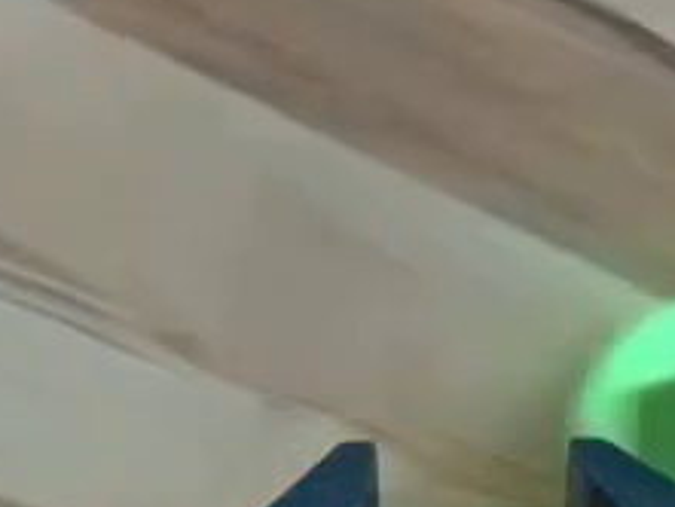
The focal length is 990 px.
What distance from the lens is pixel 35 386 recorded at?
0.603 feet

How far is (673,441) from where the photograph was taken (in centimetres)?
19.1

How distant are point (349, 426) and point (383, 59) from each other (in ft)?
0.235

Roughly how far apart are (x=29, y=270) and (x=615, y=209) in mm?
111

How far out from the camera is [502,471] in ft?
0.673

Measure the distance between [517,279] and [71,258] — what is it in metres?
0.084

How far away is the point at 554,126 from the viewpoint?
18.7 cm

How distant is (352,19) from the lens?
0.576ft

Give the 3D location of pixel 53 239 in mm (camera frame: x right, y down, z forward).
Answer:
(-50, -2, 177)

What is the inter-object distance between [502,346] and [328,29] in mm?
71

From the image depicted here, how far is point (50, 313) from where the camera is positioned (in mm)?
181

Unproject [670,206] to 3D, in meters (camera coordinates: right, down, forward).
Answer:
(0.067, -0.009, 0.195)

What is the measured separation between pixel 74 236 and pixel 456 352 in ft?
0.249

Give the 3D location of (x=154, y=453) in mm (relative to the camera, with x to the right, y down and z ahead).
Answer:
(-35, 39, 191)

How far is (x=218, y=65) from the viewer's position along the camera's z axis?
17.4cm

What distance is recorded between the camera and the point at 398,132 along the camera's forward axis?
0.598 ft

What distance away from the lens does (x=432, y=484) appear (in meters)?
0.203

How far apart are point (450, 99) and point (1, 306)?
0.292 ft

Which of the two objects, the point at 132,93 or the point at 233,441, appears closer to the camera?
the point at 132,93
